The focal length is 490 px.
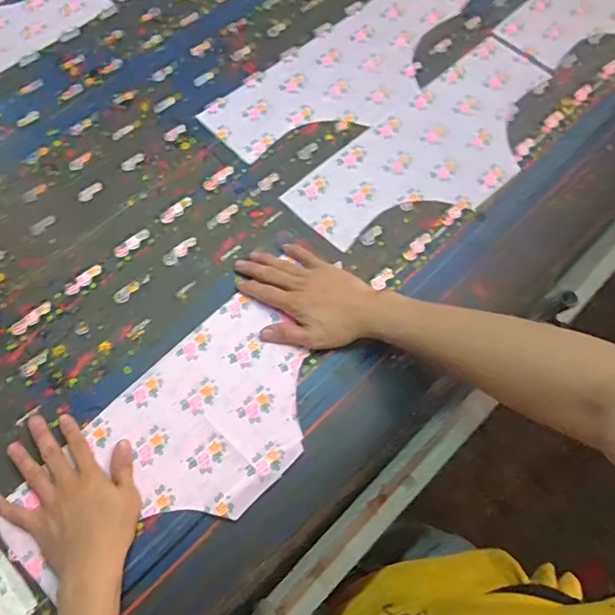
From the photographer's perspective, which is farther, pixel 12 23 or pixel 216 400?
pixel 12 23

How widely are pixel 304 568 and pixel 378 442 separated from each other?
15.8 centimetres

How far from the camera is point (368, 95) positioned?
0.748 m

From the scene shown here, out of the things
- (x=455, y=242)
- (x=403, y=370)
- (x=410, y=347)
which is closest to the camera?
(x=410, y=347)

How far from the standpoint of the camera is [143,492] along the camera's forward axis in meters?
0.493

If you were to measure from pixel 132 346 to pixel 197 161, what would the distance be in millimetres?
277

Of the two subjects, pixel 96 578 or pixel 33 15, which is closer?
pixel 96 578

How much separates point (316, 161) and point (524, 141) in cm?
30.1

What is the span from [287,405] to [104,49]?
614 mm

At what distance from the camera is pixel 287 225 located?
2.109 ft

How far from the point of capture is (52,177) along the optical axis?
62.9 centimetres

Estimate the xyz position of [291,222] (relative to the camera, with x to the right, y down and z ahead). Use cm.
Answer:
(-2.5, -11.0, 64.7)

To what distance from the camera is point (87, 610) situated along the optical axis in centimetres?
38.3

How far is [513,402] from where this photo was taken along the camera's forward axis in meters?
0.472

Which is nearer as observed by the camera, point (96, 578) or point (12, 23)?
point (96, 578)

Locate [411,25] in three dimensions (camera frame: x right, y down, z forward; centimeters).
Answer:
(15.6, -44.0, 80.9)

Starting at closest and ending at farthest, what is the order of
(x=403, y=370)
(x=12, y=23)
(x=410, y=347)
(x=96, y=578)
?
1. (x=96, y=578)
2. (x=410, y=347)
3. (x=403, y=370)
4. (x=12, y=23)

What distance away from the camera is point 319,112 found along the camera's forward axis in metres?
0.732

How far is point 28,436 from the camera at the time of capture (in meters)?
0.489

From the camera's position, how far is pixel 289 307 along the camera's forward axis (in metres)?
0.572

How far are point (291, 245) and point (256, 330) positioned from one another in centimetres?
11.6

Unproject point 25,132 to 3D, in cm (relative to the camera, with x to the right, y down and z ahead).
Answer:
(-40.7, -25.3, 66.5)

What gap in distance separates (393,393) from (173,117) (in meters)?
0.485
